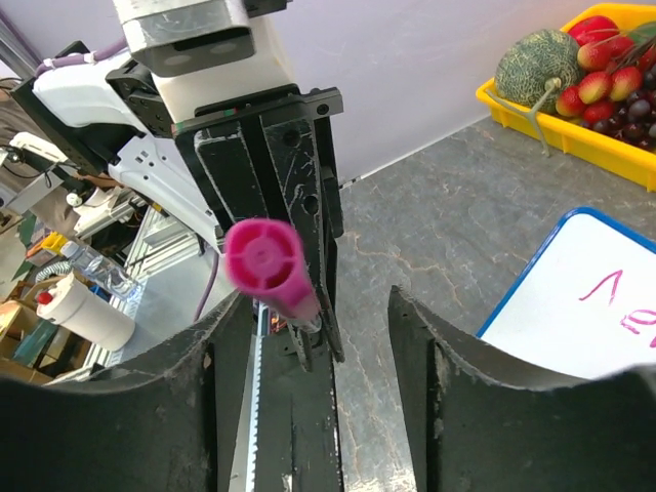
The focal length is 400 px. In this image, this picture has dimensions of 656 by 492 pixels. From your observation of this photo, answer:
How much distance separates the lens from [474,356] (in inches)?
3.33

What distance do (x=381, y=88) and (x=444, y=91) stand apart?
0.120 metres

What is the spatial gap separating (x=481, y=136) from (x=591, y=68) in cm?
18.4

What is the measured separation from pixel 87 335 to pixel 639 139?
3.088 feet

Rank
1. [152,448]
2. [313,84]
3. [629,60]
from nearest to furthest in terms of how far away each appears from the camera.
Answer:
[152,448], [629,60], [313,84]

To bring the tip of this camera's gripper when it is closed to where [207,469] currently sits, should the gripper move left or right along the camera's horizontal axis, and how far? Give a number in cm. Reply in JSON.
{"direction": "left", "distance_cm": 2.5}

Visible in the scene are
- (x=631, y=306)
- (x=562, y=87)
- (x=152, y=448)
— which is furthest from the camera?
(x=562, y=87)

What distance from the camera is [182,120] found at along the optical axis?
18.2 centimetres

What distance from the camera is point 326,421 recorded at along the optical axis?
19.15 inches

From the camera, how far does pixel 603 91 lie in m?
0.506

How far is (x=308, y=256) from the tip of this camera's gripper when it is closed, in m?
0.047

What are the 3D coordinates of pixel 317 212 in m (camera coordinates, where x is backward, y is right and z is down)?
(-0.191, -0.004, -0.016)

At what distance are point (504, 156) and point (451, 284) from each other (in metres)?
0.243

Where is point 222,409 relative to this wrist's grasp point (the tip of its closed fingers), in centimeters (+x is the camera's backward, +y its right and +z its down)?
(4.6, -2.5, 2.4)

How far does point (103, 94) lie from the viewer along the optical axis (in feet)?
1.160

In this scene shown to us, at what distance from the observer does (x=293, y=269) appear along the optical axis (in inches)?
2.42

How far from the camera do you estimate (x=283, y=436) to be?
1.646 feet

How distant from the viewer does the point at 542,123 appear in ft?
1.771

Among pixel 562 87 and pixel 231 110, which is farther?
pixel 562 87

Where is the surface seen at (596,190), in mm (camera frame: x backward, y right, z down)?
(-501, 341, -71)

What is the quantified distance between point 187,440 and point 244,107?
0.477 feet

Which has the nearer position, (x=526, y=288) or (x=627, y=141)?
(x=526, y=288)

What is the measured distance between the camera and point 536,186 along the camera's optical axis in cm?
55.3

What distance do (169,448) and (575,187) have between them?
58.4cm

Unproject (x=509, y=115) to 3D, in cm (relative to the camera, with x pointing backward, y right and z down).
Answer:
(-62.1, 28.7, -20.5)

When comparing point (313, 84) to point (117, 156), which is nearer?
point (117, 156)

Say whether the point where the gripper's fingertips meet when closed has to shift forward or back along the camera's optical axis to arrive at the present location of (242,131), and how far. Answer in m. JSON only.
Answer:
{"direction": "forward", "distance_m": 0.027}
